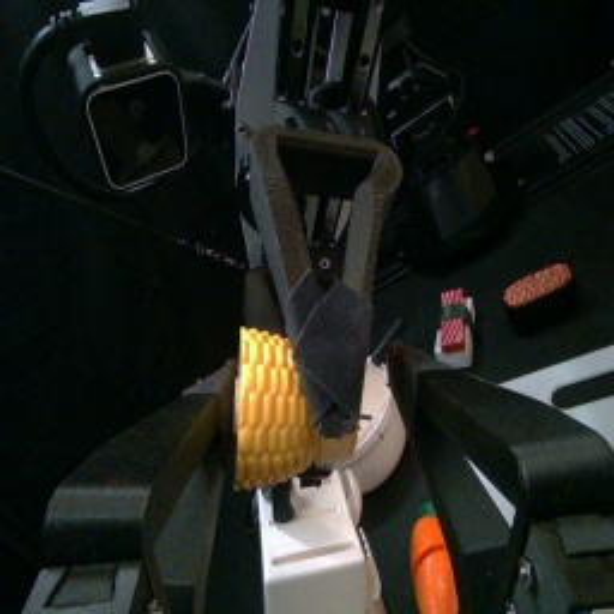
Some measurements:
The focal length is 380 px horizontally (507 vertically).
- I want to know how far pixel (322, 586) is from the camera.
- 0.228 metres
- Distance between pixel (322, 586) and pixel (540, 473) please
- 0.191 metres
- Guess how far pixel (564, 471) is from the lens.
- 0.072 metres
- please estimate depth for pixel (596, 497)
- 0.072 metres
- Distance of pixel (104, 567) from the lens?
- 0.069 metres
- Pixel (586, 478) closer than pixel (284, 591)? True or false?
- True
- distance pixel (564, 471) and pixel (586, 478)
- 0.004 metres
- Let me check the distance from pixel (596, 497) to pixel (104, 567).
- 0.094 metres
